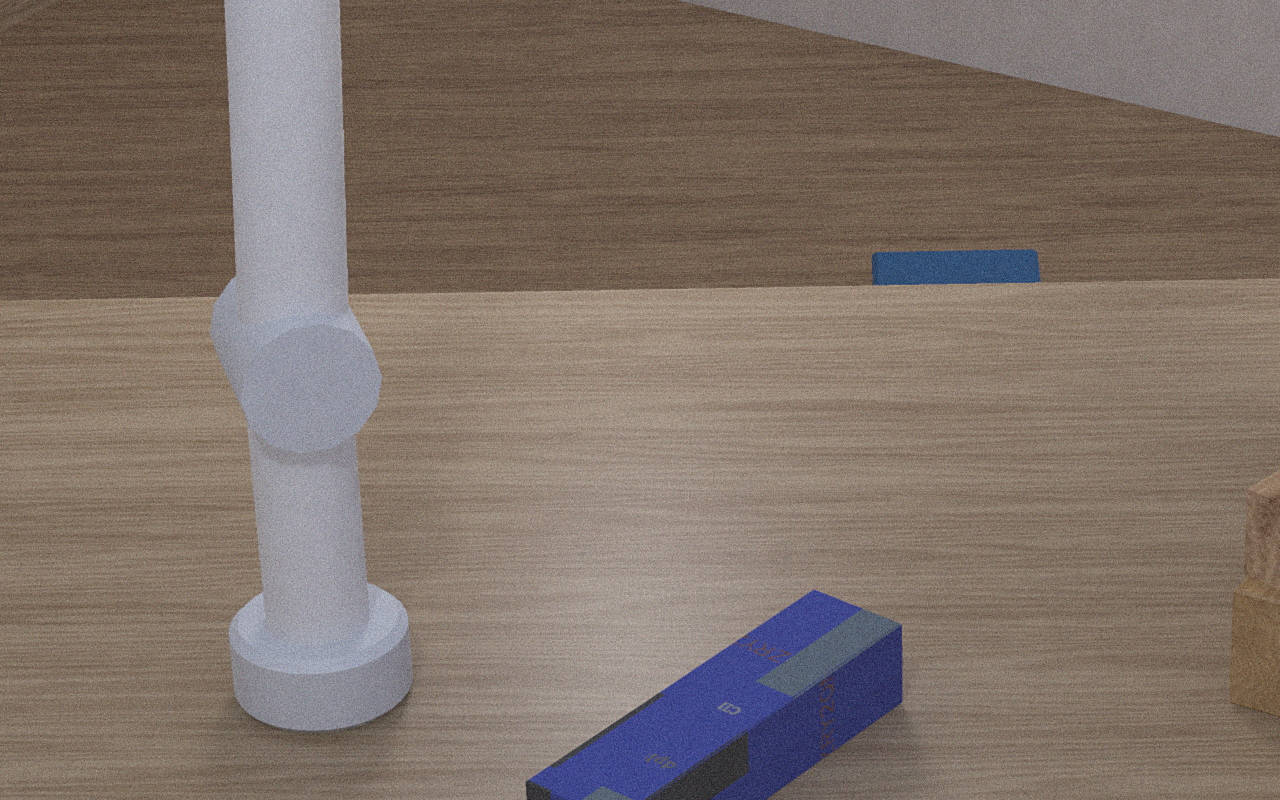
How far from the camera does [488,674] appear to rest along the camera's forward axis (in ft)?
5.581

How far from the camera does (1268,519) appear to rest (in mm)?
1622

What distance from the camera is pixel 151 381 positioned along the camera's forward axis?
1.942 m

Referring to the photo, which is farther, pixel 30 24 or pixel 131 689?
pixel 30 24

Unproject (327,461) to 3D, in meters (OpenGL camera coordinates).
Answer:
(-0.124, -0.024, -1.623)

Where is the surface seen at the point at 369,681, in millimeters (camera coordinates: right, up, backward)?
(-110, -114, -1658)

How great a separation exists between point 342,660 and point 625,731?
133 mm

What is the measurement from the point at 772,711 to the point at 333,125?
28.5 cm

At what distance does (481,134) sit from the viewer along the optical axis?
441.1 cm

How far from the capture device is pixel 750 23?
4.649m

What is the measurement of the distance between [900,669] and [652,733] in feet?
0.417

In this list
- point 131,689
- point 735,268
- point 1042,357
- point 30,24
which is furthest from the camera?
point 30,24

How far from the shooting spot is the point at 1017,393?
189.9 centimetres

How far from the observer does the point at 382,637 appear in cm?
166.3

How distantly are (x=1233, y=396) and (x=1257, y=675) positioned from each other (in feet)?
0.883

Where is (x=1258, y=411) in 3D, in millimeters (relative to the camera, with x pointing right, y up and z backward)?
(284, -5, -1875)

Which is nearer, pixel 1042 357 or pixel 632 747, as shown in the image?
pixel 632 747

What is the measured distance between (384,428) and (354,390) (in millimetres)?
292

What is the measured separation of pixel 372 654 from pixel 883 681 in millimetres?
207

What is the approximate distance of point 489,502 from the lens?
5.997 feet

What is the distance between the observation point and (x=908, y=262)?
3.054m

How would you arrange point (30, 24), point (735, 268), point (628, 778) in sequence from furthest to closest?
point (30, 24) > point (735, 268) > point (628, 778)

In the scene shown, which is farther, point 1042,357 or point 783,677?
point 1042,357
